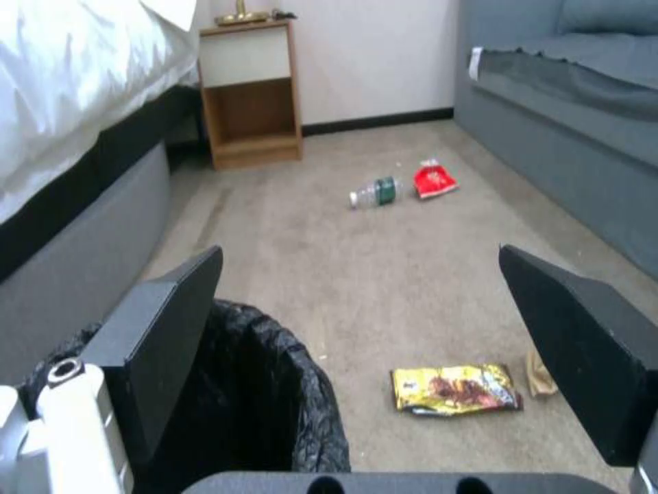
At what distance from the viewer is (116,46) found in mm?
816

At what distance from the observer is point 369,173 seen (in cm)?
131.7

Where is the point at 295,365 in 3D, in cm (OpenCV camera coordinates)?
(-2.5, 6.0, 23.3)

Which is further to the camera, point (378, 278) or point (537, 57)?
point (537, 57)

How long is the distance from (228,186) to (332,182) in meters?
0.424

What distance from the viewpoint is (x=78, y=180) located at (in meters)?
0.723

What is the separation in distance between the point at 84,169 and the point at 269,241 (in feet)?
1.508

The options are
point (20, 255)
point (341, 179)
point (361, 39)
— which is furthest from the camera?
point (361, 39)

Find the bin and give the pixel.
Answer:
(288, 405)

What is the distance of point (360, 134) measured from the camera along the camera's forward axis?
5.735 feet

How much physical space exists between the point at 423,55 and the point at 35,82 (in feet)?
5.198

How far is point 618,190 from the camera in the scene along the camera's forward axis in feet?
2.471

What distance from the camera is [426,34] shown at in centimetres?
166.1

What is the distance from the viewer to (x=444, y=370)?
564 mm

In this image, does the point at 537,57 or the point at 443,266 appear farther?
the point at 537,57

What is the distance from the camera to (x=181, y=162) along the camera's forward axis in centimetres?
165.1

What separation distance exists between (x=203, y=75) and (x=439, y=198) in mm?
1004

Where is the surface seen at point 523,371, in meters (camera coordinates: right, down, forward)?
(0.327, 0.155, 0.566)
